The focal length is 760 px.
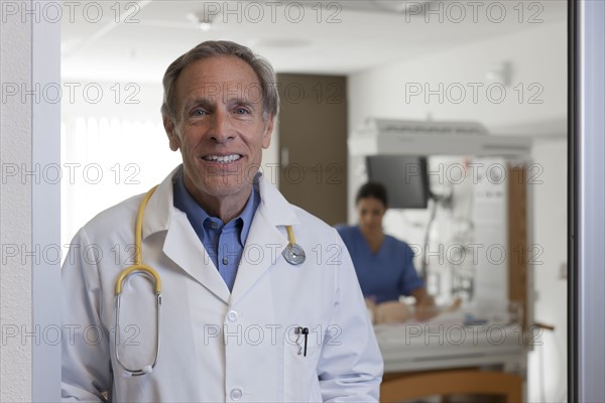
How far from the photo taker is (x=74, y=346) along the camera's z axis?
0.81 meters

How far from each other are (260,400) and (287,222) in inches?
8.5

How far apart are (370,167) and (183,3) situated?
164cm

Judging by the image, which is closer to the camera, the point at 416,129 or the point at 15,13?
the point at 15,13

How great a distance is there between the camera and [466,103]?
293cm

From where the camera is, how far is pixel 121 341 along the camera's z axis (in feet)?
2.71

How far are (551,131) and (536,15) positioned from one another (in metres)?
0.68

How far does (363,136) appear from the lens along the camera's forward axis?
2381 mm

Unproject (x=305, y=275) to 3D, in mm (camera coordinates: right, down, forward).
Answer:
(3, 89, 914)

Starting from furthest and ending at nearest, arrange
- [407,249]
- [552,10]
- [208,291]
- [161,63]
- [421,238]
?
[421,238] → [407,249] → [552,10] → [161,63] → [208,291]

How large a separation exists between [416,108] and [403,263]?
0.96m

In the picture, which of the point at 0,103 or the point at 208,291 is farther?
the point at 208,291

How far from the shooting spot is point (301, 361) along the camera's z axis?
35.0 inches

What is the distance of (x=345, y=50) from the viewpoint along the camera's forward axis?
8.30ft

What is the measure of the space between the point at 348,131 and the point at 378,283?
4.09ft

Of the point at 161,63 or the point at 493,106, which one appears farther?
the point at 493,106

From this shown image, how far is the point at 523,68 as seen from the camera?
2.52 metres

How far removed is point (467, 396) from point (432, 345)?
0.71ft

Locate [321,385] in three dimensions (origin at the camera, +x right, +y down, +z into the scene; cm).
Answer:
(2, 23, 95)

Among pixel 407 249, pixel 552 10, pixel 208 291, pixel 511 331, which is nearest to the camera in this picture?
pixel 208 291

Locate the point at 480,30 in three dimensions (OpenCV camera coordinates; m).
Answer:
(0.60, -0.58, 2.55)

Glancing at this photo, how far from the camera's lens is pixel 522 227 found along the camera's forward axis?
2.42 metres

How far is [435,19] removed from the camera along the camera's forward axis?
6.11ft
